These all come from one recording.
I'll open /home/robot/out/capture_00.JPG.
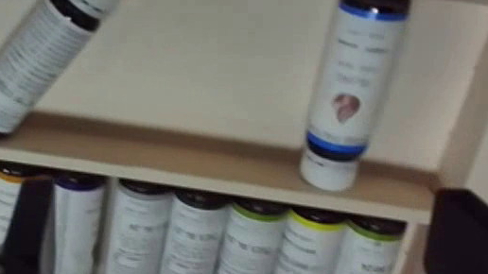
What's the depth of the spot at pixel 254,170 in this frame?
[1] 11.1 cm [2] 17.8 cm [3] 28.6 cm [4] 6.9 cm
[3] 28.6 cm
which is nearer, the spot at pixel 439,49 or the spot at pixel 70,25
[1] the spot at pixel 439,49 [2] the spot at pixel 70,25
[2] the spot at pixel 70,25
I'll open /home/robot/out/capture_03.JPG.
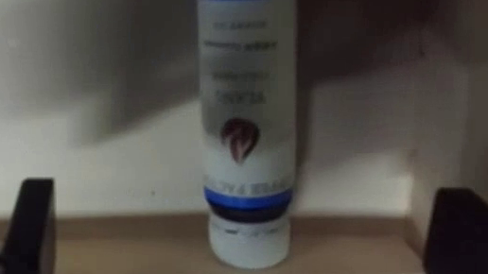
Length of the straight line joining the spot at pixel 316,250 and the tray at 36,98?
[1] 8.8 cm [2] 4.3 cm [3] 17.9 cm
[1] 8.8 cm
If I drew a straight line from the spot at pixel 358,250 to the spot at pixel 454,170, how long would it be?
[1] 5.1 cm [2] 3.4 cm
[2] 3.4 cm
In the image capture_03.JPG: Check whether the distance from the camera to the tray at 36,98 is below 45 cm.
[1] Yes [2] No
[1] Yes
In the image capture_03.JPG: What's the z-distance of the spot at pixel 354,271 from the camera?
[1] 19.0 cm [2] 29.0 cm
[1] 19.0 cm
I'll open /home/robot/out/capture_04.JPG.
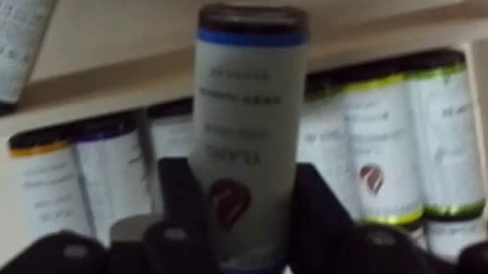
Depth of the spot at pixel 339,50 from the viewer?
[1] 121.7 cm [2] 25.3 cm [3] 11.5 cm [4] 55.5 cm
[2] 25.3 cm
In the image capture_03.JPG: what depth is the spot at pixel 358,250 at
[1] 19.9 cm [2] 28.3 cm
[1] 19.9 cm
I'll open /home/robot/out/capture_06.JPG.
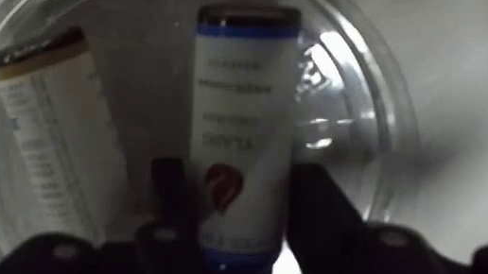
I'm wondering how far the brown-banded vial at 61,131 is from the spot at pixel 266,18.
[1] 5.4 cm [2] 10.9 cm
[1] 5.4 cm
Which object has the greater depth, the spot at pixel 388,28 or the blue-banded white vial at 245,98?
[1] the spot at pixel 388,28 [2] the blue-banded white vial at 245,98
[1] the spot at pixel 388,28
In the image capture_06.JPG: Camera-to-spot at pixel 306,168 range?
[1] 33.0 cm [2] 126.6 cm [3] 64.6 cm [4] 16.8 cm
[4] 16.8 cm
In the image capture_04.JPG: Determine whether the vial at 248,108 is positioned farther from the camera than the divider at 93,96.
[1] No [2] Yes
[1] No
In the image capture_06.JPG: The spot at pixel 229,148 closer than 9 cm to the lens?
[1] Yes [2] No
[2] No
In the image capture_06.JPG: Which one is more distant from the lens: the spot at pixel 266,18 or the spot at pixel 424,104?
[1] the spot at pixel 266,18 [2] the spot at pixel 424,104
[2] the spot at pixel 424,104
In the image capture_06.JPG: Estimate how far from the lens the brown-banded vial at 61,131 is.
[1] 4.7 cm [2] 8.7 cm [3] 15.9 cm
[3] 15.9 cm
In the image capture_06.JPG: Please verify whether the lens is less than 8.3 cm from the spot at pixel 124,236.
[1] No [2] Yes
[1] No
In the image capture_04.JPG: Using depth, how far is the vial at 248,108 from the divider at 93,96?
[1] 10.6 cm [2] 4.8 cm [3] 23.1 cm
[1] 10.6 cm
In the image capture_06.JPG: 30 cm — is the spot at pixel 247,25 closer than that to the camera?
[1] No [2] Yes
[2] Yes
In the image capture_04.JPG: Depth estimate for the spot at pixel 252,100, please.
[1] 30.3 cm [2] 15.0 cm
[2] 15.0 cm
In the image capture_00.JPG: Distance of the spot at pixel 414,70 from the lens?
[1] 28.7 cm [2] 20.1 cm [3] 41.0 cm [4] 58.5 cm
[1] 28.7 cm
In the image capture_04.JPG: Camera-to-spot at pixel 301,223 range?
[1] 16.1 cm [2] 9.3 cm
[1] 16.1 cm
